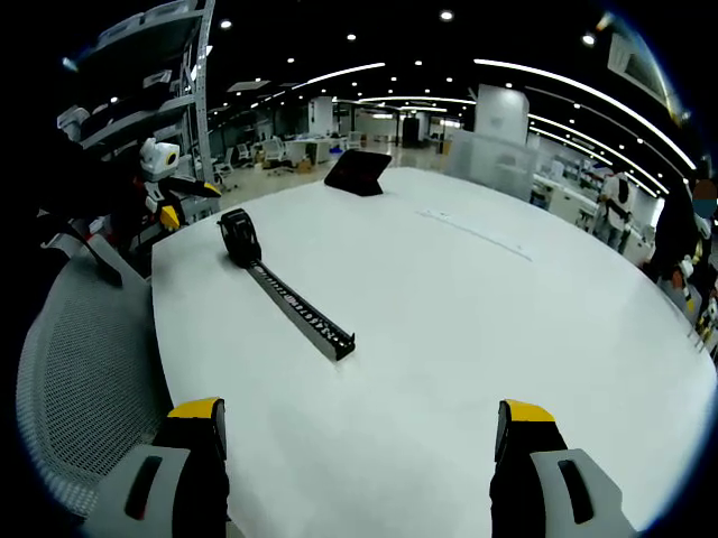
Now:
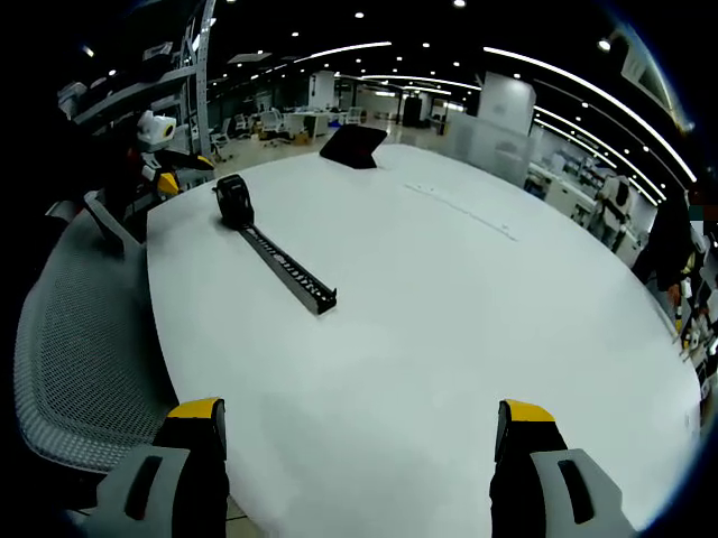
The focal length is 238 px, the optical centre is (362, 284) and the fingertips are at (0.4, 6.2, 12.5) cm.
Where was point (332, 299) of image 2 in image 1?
[350, 344]
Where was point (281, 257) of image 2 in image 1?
[292, 298]
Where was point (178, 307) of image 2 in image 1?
[187, 351]
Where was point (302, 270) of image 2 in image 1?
[316, 313]
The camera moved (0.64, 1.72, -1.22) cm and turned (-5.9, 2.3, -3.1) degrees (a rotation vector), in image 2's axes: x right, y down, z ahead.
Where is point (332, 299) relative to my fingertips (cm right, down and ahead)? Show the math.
Match in image 1: (350, 344)
Lens distortion: small
With the camera's turn undone = (350, 344) rotated by (5.9, -2.3, 3.1) degrees = (338, 318)
Parallax in y = 318 - 299 = 19 px
Pixels from centre = 318 - 284 = 34 px
Depth = (focal length · move down - pixels from centre · move ahead) / parallax = (238 · 1.72 - 34 · (-1.22)) / 19 = (409.36 - (-41.48)) / 19 = 450.84 / 19 = 23.7 cm
Right of the camera = (x - centre x) · depth / focal length = (332 - 362) · 23.7 / 238 = -3.0 cm
Down from the camera = (y - centre y) · depth / focal length = (299 - 284) · 23.7 / 238 = 1.5 cm
From the fingertips = (right, down, depth) - fingertips = (-3.0, 1.5, 23.7) - (0.4, 6.2, 12.5) = (-3.4, -4.7, 11.2) cm
If I closed now, would that point be between the fingertips? no
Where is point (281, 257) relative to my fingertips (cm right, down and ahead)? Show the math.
Match in image 1: (292, 298)
Lens distortion: too large to triangulate
Depth ≈ 29.0 cm
Right of the camera ≈ -10.5 cm
Down from the camera ≈ -3.6 cm
From the fingertips = (right, down, depth) - fingertips = (-10.5, -3.6, 29.0) - (0.4, 6.2, 12.5) = (-10.9, -9.8, 16.5) cm
If I closed now, would that point be between the fingertips? no
